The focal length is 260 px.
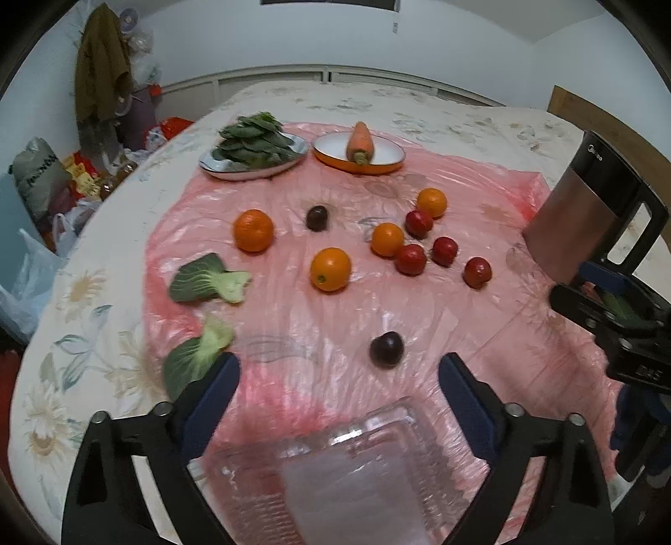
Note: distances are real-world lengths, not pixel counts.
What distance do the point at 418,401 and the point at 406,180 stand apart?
343 millimetres

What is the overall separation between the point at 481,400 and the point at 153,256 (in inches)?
12.31

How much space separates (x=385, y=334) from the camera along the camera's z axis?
197mm

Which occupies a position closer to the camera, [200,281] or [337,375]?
[337,375]

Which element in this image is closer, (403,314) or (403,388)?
(403,388)

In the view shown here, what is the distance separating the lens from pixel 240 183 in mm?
342

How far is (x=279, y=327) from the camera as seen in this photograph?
208 millimetres

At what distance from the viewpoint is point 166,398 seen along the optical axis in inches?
6.15

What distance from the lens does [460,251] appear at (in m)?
0.290

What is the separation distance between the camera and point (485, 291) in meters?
0.249

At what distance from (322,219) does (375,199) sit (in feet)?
0.323

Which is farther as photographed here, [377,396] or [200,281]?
[200,281]

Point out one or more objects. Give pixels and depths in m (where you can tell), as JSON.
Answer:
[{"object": "pink plastic sheet", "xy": [294, 336], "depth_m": 0.205}, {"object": "orange bowl", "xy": [378, 166], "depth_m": 0.383}, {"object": "carrot", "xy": [361, 141], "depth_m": 0.377}, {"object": "clear plastic box", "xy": [348, 470]}]

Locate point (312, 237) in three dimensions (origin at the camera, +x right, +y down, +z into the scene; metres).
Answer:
(-0.027, -0.050, 0.280)

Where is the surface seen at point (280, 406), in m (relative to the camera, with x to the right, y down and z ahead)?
(-0.041, 0.090, 0.171)

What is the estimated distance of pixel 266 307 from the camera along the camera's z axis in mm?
218

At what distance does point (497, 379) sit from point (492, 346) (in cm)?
3.3

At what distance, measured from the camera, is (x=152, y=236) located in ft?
0.829
